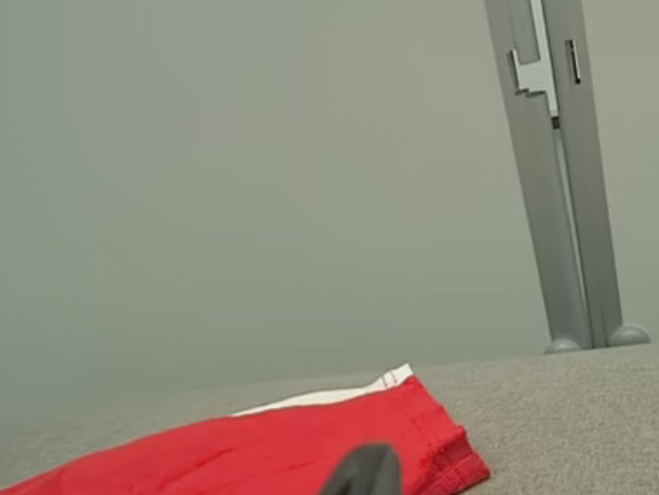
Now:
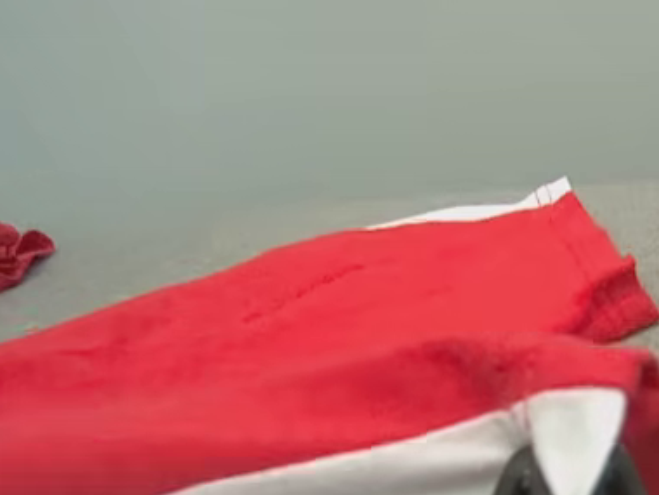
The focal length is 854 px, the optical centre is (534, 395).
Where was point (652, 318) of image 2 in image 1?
[484, 474]
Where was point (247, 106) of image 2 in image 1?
[101, 305]
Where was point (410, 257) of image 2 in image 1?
[277, 438]
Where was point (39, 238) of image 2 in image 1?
out of view
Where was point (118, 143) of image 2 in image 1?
out of view
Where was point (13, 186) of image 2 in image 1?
out of view
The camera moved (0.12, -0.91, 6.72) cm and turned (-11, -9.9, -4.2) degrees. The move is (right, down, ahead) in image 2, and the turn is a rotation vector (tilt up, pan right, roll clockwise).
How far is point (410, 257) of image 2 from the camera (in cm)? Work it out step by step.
Same point in image 1: (277, 438)
Lens distortion: small
Corrected for the turn = (277, 438) rotated by (11, 9.9, 4.2) degrees = (433, 261)
Disparity in x = 433 - 410 = 23 px
Pixels from centre = 433 - 534 = -101 px
Depth = (focal length * move right - pixels from centre * move ahead) / disparity = (854 * 0.12 - (-101) * 6.72) / 23 = (102.48 - (-678.72)) / 23 = 781.2 / 23 = 34.0 cm
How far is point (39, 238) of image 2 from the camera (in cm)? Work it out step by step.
Same point in image 1: out of view, so can't triangulate
Depth ~ 47.3 cm
